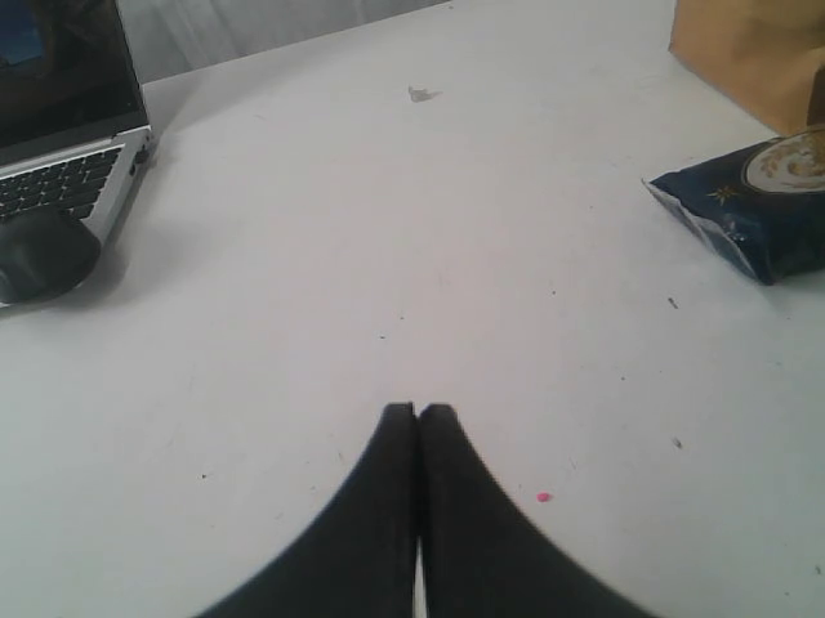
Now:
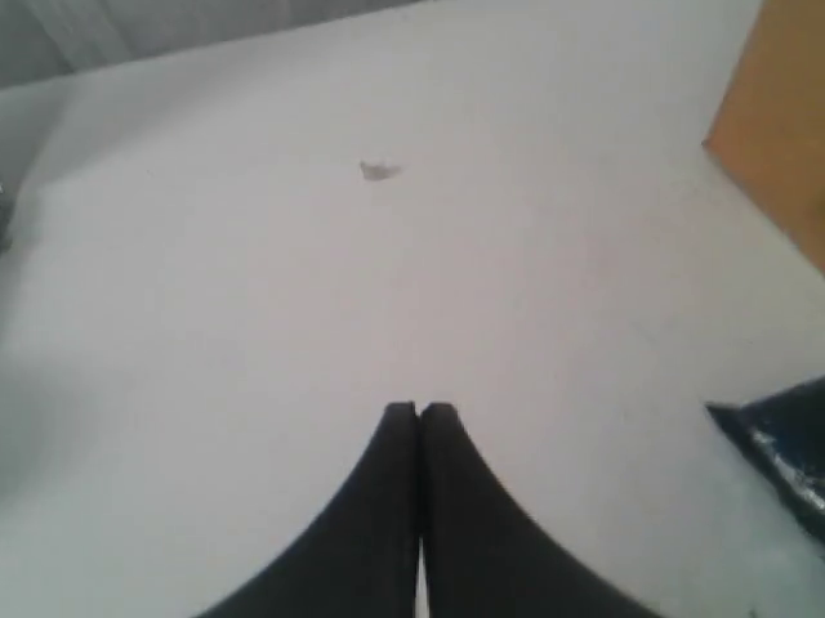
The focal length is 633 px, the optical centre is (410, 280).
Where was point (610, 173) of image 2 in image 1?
[601, 77]
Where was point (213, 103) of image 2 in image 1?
[303, 75]
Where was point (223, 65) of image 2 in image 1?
[312, 53]
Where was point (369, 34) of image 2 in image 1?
[424, 23]
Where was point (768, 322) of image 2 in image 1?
[709, 142]
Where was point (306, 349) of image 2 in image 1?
[361, 193]
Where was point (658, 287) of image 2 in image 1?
[627, 134]
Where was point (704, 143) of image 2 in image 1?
[670, 47]
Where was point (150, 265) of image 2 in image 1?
[253, 163]
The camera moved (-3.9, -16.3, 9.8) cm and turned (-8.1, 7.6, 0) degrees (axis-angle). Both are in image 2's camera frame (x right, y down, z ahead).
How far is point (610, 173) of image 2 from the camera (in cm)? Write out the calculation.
Match in image 1: (601, 77)
Lens distortion: small
Without the rotation = (601, 77) rotated by (8.1, -7.6, 0) degrees = (520, -19)
Parallax in y = -19 − 173 = -192 px
Pixels from centre = -19 − 280 = -299 px
Depth = (focal length × move down − pixels from centre × move ahead) ÷ parallax = (633 × (-16.3) − (-299) × 9.8) ÷ (-192) = (-10317.9 − (-2930.2)) ÷ (-192) = -7387.7 ÷ (-192) = 38.5 cm
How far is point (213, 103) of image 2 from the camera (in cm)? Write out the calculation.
Match in image 1: (303, 75)
Lens distortion: small
Without the rotation = (303, 75) rotated by (8.1, -7.6, 0) degrees = (205, -38)
Parallax in y = -38 − 103 = -141 px
Pixels from centre = -38 − 280 = -318 px
Depth = (focal length × move down − pixels from centre × move ahead) ÷ parallax = (633 × (-16.3) − (-318) × 9.8) ÷ (-141) = (-10317.9 − (-3116.4)) ÷ (-141) = -7201.5 ÷ (-141) = 51.1 cm
